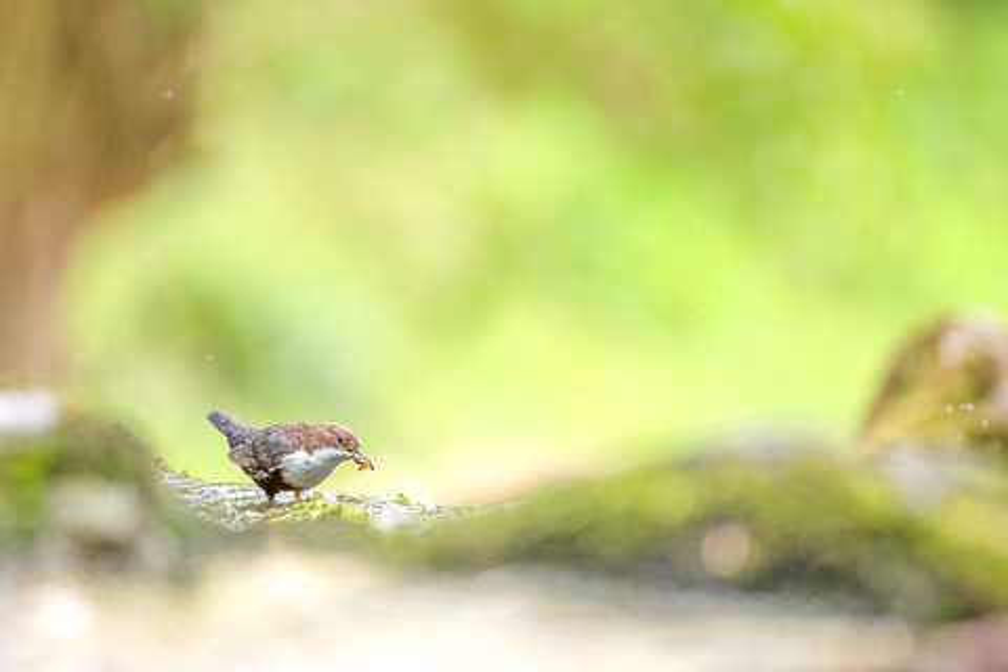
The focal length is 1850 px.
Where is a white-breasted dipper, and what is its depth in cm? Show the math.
Position in the image: (288, 452)
Edges: (206, 418), (370, 460)
Size in the image = √((370 - 206)² + (460 - 418)²) = 169 px
True size ≈ 17.5 cm
Depth = focal length × true size / size in the image = 1850 × 17.5 / 169 = 191.6 cm
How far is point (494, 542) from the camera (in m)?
1.62
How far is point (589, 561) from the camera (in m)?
1.57
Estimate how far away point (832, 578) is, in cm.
150.7
